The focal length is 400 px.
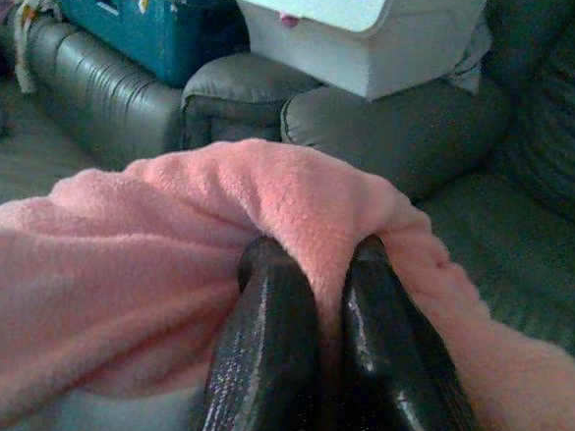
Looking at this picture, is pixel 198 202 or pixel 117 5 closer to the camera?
pixel 198 202

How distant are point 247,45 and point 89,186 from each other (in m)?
0.809

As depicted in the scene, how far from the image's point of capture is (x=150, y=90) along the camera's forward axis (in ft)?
2.755

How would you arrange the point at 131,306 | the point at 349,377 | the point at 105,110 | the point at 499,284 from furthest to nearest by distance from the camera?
1. the point at 105,110
2. the point at 499,284
3. the point at 131,306
4. the point at 349,377

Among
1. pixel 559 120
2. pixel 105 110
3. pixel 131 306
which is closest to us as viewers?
pixel 131 306

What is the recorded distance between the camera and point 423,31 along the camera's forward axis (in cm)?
61.3

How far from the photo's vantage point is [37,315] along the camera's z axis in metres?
0.075

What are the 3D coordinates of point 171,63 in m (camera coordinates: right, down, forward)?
(-0.232, -0.304, 0.796)

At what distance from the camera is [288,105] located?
0.631 metres

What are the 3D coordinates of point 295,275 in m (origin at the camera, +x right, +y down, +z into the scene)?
(0.001, 0.010, 0.069)

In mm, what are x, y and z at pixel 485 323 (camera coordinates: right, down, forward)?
(44, 24, 89)

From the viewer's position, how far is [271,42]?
0.712 meters

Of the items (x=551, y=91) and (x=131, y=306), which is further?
(x=551, y=91)

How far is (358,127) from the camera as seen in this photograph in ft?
1.968

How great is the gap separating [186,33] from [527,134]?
0.703m

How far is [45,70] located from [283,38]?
76.9 cm

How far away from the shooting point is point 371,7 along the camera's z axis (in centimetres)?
49.6

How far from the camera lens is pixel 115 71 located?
0.910 meters

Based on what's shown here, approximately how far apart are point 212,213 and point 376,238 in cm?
4.1

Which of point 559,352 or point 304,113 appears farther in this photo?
point 304,113

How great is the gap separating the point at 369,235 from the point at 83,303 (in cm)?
6.2

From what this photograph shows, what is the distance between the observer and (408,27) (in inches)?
22.50

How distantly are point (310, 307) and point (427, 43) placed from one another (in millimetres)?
691
